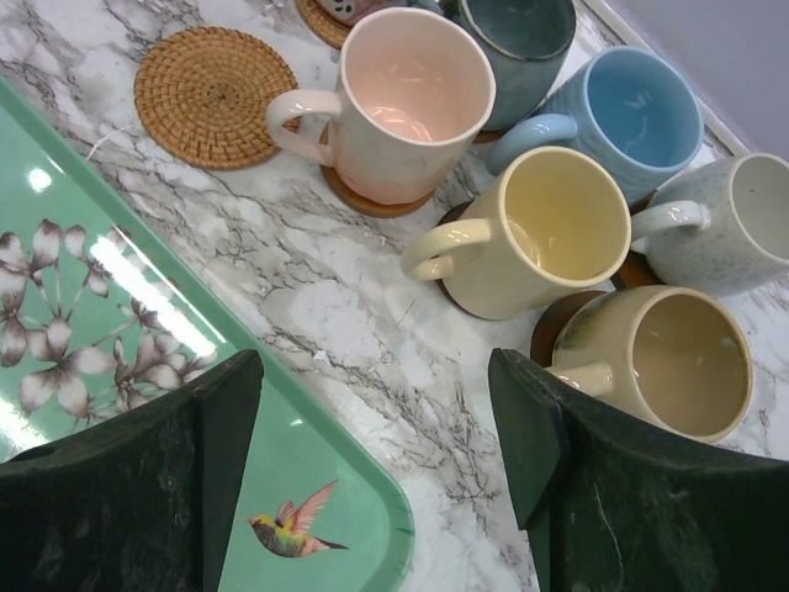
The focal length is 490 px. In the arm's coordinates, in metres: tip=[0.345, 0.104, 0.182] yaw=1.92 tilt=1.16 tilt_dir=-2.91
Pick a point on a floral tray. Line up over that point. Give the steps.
Floral tray: at (107, 321)
Spot straight below the gripper: (317, 393)
Error right in the image ≈ -0.120 m
Error up in the image ≈ 0.041 m
Image right, in the arm's axes = (cos(yaw), sin(yaw)) = (cos(1.92), sin(1.92)) = (-0.342, 0.940)
Image up, in the arm's axes = (-sin(yaw), cos(yaw)) = (-0.940, -0.342)
Move = error right · image right + error up · image up = -0.120 · (-0.342, 0.940) + 0.041 · (-0.940, -0.342) = (0.003, -0.127) m
Target = tip + move = (0.345, 0.104) + (0.003, -0.127) = (0.348, -0.023) m
Distance to move = √(0.003² + (-0.127)²) = 0.127 m
Lined up before the move (within 0.02 m)? 0.127 ≥ 0.02, so no
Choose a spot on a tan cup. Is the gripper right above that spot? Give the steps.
Tan cup: at (661, 352)
Spot straight below the gripper: (317, 393)
Error right in the image ≈ 0.224 m
Error up in the image ≈ 0.026 m
Image right, in the arm's axes = (cos(yaw), sin(yaw)) = (cos(1.92), sin(1.92)) = (-0.342, 0.940)
Image up, in the arm's axes = (-sin(yaw), cos(yaw)) = (-0.940, -0.342)
Move = error right · image right + error up · image up = 0.224 · (-0.342, 0.940) + 0.026 · (-0.940, -0.342) = (-0.101, 0.202) m
Target = tip + move = (0.345, 0.104) + (-0.101, 0.202) = (0.244, 0.306) m
Distance to move = √((-0.101)² + 0.202²) = 0.226 m
Lined up (within 0.02 m)? 0.226 ≥ 0.02, so no
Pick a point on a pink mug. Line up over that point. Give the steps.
Pink mug: at (409, 105)
Spot straight below the gripper: (317, 393)
Error right in the image ≈ 0.053 m
Error up in the image ≈ 0.188 m
Image right, in the arm's axes = (cos(yaw), sin(yaw)) = (cos(1.92), sin(1.92)) = (-0.342, 0.940)
Image up, in the arm's axes = (-sin(yaw), cos(yaw)) = (-0.940, -0.342)
Move = error right · image right + error up · image up = 0.053 · (-0.342, 0.940) + 0.188 · (-0.940, -0.342) = (-0.195, -0.014) m
Target = tip + move = (0.345, 0.104) + (-0.195, -0.014) = (0.150, 0.090) m
Distance to move = √((-0.195)² + (-0.014)²) = 0.196 m
Lined up before the move (within 0.02 m)? 0.196 ≥ 0.02, so no
